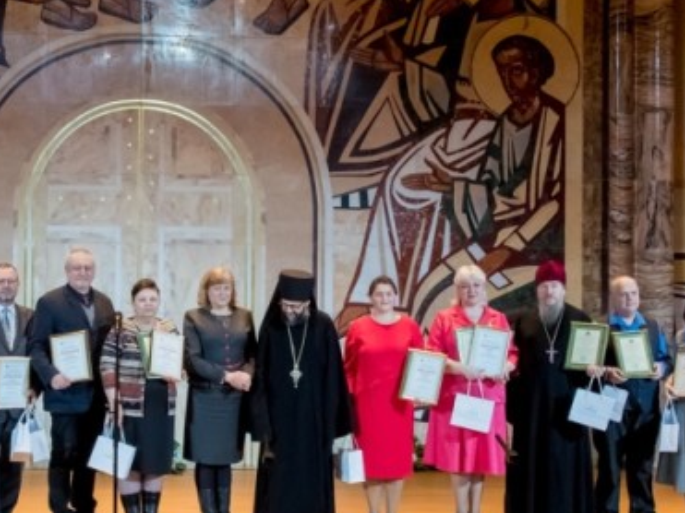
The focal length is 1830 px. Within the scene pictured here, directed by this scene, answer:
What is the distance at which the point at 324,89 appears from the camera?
45.5 feet

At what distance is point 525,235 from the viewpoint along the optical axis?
45.7 ft

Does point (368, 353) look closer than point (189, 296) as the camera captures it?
Yes

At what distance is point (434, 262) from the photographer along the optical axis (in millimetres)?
13915

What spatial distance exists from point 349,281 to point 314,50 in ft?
5.82

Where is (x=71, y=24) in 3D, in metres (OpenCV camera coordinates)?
(-2.04, -1.75, 13.67)

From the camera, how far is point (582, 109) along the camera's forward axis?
45.8ft

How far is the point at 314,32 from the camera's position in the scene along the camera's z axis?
1387cm

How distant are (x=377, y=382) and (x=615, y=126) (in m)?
4.25

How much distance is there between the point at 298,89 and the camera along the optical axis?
1388 centimetres

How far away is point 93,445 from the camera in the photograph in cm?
1022

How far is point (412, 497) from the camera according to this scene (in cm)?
1258

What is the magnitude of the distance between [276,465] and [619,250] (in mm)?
4607

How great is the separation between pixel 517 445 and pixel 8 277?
3044mm

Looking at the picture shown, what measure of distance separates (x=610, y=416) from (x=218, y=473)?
2.24 metres

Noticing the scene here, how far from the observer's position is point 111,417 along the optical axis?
10128mm

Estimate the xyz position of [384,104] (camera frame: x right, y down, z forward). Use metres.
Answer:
(0.32, -1.16, 13.87)

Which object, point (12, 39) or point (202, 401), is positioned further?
point (12, 39)

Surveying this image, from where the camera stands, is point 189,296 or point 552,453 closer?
point 552,453

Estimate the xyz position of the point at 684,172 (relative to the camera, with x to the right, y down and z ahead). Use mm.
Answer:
(2610, -643, 14080)

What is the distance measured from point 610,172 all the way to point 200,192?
311 cm
